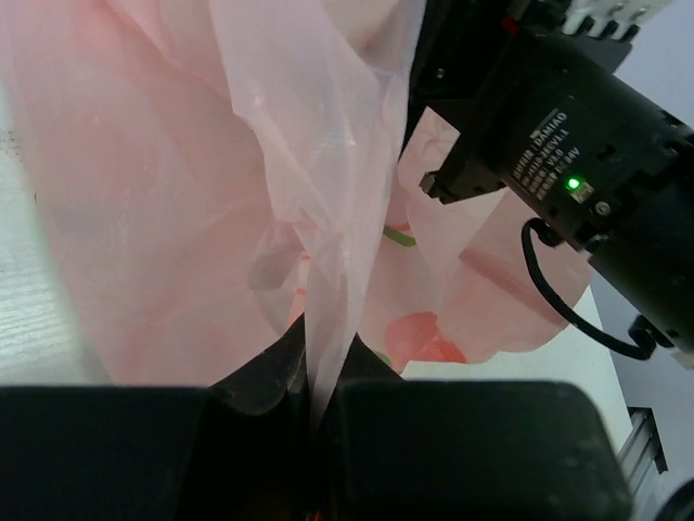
1. how much behind the surface at [515, 145] is the bag at [217, 163]
Round it. Tell me briefly.
Approximately 10 cm.
2. Does the camera see the surface at [201, 377] from a shorter distance than the surface at [483, 183]? (yes/no)
No
3. What's the front-to-back distance from the surface at [692, 201] to the surface at [51, 339], relative to the camera? Round it. Answer in a sentence.
It's 6 cm deeper.
